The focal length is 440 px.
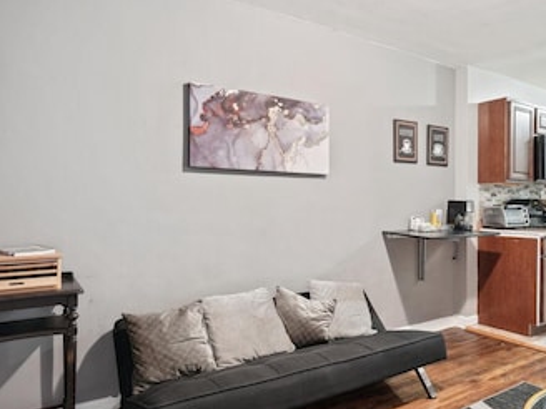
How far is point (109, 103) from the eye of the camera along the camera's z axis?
2.64 meters

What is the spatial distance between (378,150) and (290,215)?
100 cm

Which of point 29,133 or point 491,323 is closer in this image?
point 29,133

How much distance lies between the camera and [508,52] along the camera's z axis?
11.9 feet

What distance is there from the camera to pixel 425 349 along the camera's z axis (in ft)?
8.16

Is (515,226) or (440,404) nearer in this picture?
(440,404)

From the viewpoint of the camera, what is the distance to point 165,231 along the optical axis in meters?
2.76

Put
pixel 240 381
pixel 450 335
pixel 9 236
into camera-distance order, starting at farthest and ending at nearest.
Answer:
pixel 450 335 > pixel 9 236 > pixel 240 381

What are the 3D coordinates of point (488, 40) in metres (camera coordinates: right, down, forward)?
(1.79, -1.35, 3.41)

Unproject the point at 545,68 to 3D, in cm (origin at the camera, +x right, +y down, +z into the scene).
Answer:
(273, -136, 403)

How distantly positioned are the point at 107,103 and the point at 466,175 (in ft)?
10.0

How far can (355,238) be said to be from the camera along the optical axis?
3.44 metres

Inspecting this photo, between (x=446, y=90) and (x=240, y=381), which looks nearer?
(x=240, y=381)

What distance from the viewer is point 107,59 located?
2.64m

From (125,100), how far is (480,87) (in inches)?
128

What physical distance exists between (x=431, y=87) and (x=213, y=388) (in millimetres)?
3184

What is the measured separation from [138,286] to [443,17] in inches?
108

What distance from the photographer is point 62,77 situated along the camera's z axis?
100 inches

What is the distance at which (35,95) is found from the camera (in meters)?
2.49

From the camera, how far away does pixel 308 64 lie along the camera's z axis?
10.7ft

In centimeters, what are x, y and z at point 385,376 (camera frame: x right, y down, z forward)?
(64, 97, 236)

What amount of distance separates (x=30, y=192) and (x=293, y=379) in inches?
64.0

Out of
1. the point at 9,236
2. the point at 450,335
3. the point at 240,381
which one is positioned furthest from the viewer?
the point at 450,335
